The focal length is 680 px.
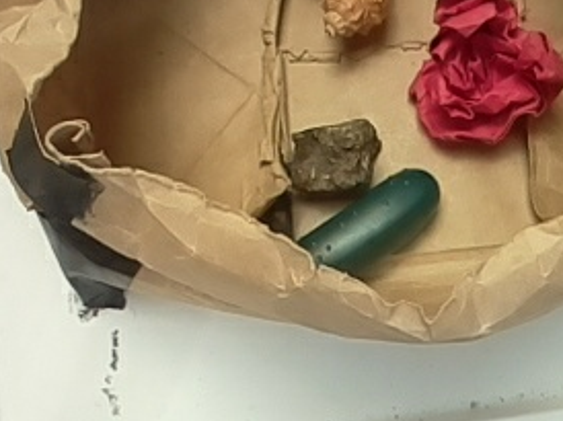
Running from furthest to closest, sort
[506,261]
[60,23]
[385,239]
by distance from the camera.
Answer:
[385,239], [60,23], [506,261]

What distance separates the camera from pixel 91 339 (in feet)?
0.959

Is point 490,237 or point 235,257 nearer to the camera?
point 235,257

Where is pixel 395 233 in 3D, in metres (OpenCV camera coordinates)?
(0.044, 0.008, 0.267)

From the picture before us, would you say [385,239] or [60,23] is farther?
[385,239]

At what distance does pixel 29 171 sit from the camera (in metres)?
0.181

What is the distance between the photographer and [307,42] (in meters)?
0.306

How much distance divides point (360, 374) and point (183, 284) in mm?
106

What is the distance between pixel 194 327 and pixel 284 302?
0.125m

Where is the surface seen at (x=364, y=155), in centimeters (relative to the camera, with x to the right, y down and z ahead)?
(3.2, -2.2, 27.1)

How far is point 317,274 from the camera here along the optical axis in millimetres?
159

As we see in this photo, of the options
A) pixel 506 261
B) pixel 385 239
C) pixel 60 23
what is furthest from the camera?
pixel 385 239

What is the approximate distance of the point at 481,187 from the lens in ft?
0.930

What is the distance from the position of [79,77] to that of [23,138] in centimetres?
14.3

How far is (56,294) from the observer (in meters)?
0.298

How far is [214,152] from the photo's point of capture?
0.979ft

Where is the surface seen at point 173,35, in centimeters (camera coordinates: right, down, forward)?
(-4.8, -7.8, 31.5)

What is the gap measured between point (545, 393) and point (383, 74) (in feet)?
0.495

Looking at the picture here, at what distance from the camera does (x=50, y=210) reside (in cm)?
19.1

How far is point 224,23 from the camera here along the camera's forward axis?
312 mm

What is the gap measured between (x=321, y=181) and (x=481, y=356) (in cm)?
9.7

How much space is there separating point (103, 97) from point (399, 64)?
0.430 feet
